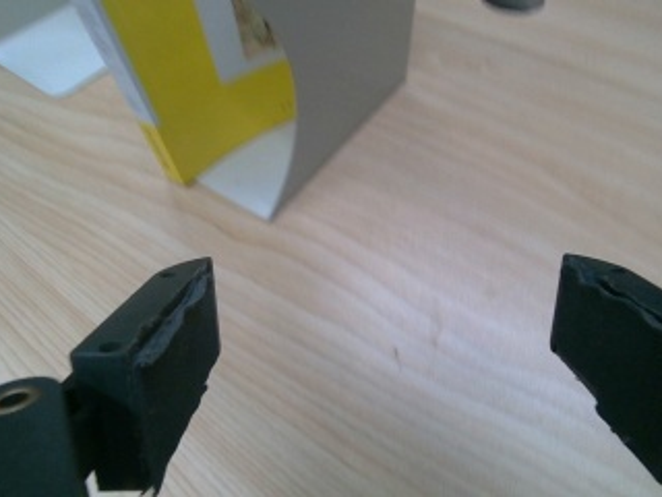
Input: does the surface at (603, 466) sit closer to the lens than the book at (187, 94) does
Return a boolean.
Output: True
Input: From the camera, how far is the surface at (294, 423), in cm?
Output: 17.5 cm.
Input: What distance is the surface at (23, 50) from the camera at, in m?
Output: 0.314 m.
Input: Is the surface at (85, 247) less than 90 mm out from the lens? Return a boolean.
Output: False
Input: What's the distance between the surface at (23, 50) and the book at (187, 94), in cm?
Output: 18.7 cm.
